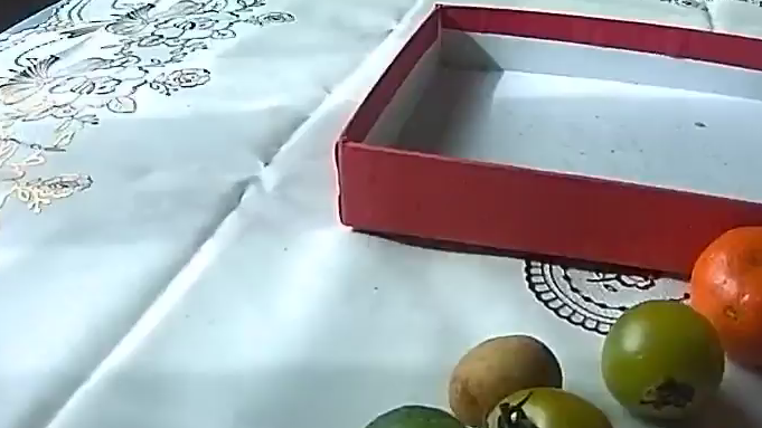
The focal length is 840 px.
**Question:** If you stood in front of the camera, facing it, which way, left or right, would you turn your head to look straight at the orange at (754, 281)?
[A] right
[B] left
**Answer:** B

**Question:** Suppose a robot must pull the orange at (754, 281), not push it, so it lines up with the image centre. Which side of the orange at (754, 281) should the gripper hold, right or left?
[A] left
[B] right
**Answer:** A

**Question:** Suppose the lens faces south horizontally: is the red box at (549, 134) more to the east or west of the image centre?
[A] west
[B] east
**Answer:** A

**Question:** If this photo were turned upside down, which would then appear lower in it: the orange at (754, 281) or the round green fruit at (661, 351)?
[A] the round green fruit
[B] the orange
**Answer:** B

